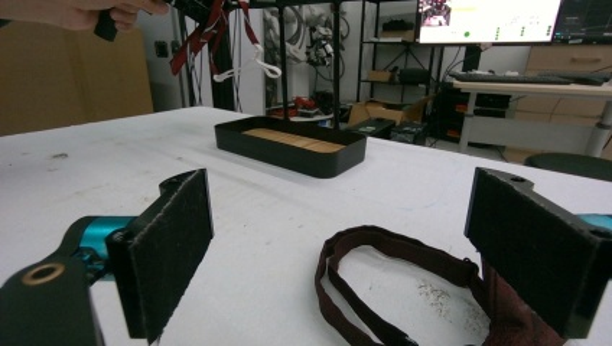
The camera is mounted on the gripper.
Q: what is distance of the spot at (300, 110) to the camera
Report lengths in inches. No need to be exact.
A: Roughly 116 inches from the viewpoint.
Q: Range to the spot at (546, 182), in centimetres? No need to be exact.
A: The spot at (546, 182) sits about 34 centimetres away.
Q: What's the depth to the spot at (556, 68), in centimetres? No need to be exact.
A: 193 centimetres from the camera.
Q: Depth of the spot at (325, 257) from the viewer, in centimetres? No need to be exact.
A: 19 centimetres from the camera.
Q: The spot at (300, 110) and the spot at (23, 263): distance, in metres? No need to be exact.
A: Looks like 2.83 metres.
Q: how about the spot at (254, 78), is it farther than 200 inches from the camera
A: nope
